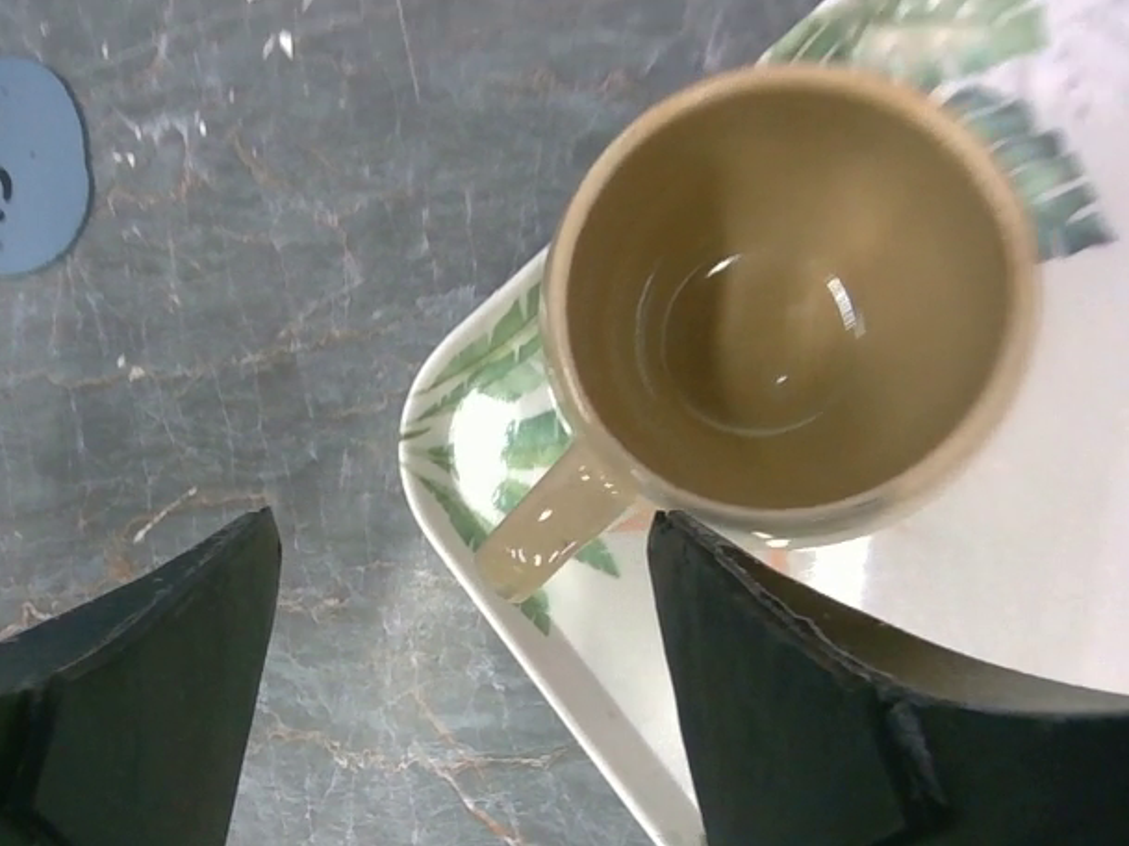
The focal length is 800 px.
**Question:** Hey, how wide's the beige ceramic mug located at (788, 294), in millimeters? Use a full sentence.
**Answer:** A grasp on the beige ceramic mug located at (788, 294) requires a jaw opening of about 85 mm.

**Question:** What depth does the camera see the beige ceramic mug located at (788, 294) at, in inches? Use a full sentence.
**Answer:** Measured from the camera, the beige ceramic mug located at (788, 294) is 9 in away.

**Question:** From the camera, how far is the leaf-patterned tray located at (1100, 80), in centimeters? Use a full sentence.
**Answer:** The depth of the leaf-patterned tray located at (1100, 80) is 21 cm.

